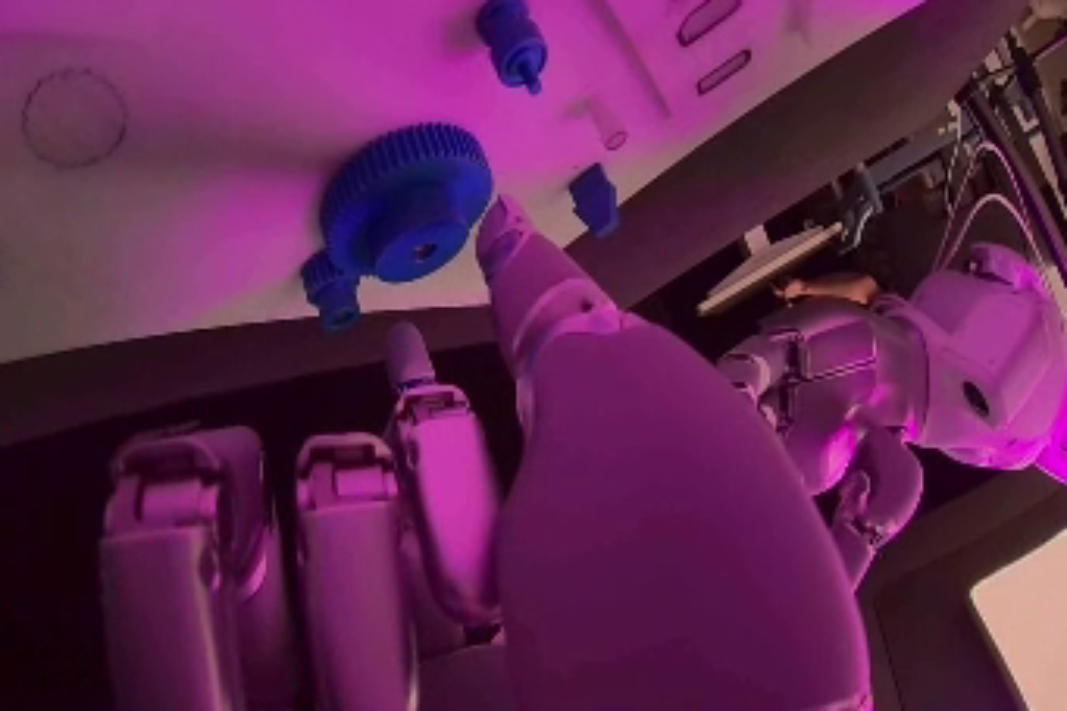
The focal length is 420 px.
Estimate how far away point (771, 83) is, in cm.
17.2
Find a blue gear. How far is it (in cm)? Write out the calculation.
Pixel: (408, 198)
Edge pixels: (327, 243), (487, 164)
Size in pixels = √((487 - 327)² + (243 - 164)²) = 178 px
Actual size ≈ 5.7 cm
Distance from the camera = focal length × actual size / size in pixels = 420 × 5.7 / 178 = 13.4 cm
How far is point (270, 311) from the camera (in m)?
0.166
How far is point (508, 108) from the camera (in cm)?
13.0
